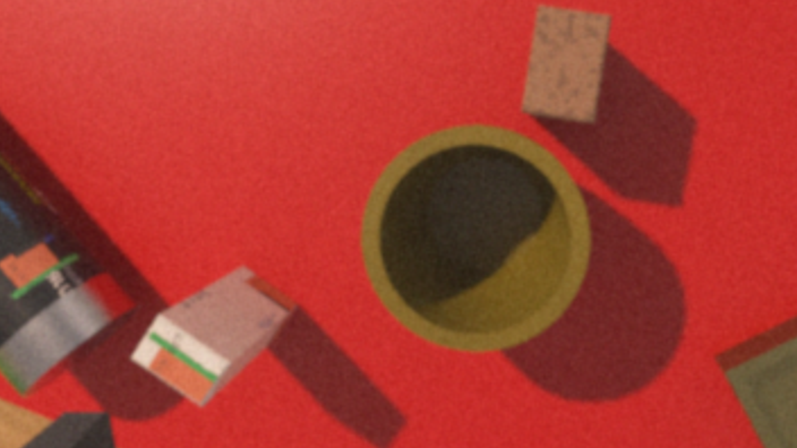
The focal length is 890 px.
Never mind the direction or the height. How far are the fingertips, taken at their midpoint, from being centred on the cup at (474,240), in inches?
0.5
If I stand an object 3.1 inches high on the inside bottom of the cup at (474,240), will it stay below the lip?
nope
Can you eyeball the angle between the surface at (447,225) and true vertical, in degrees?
90
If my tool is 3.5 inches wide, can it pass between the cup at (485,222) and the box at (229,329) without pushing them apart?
nope
